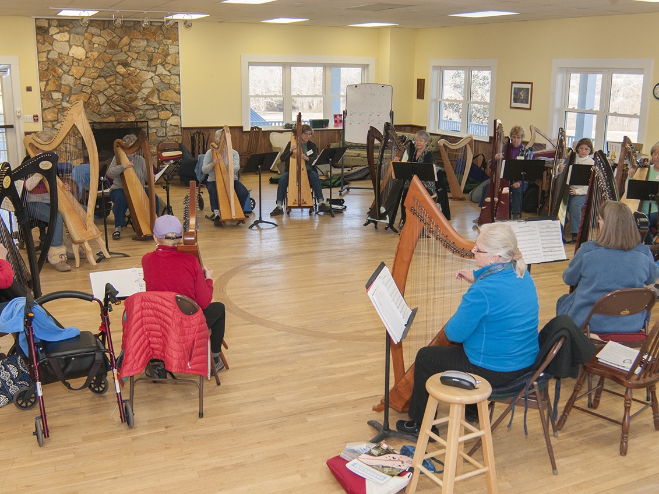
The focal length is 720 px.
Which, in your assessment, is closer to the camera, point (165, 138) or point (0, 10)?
point (0, 10)

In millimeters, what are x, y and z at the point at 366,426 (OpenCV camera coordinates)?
(217, 1043, 4180)

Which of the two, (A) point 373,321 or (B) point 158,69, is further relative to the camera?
(B) point 158,69

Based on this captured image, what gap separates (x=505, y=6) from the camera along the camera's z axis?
9.32m

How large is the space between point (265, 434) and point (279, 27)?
36.7ft

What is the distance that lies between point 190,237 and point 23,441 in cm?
144

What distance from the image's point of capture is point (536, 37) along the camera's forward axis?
38.3 feet

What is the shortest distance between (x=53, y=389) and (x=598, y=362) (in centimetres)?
338

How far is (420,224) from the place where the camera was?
3.57 metres

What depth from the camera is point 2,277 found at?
4.34 metres

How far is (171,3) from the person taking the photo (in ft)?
32.0

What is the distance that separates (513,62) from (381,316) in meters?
9.97

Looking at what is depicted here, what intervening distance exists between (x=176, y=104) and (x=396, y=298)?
1086 centimetres

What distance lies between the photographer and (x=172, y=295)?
159 inches

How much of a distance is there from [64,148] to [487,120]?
7.52m

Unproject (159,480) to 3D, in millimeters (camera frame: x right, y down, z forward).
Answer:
(-850, 1175, 3631)

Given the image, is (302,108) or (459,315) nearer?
(459,315)

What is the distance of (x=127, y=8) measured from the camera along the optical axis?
1054 centimetres

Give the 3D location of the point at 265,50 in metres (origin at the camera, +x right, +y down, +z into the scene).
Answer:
(-1.23, -3.78, 14.02)

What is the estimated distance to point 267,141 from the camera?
14154mm

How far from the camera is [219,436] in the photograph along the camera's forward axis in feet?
13.4

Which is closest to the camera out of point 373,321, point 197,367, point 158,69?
point 197,367

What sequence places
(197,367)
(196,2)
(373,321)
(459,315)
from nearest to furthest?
(459,315)
(197,367)
(373,321)
(196,2)
